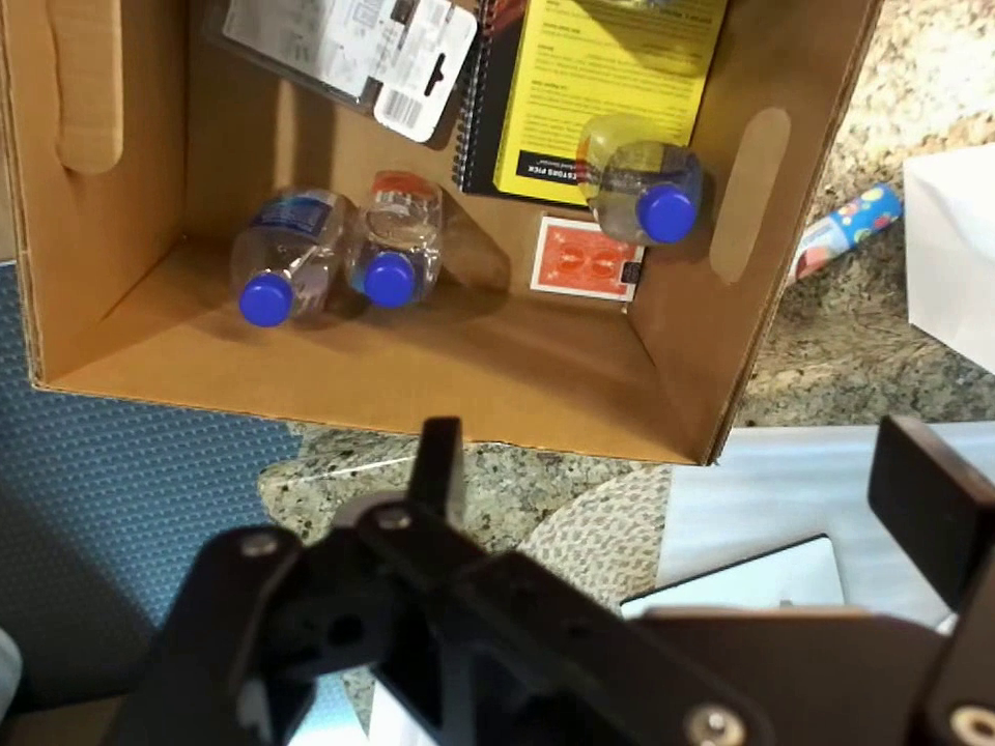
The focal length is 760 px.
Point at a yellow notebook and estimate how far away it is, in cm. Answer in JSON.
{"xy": [589, 94], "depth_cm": 56.5}
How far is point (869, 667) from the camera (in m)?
0.088
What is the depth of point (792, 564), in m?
0.690
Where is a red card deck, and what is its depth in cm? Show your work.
Location: (584, 260)
Edge pixels: (535, 252), (638, 268)
Apparent span = √((638 − 535)² + (268 − 252)²) = 104 px
True span ≈ 9.1 cm
Distance from the camera = focal length × true span / apparent span = 760 × 9.1 / 104 = 66.5 cm
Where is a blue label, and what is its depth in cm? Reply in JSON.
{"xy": [296, 213], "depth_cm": 53.4}
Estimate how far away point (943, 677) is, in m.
0.075
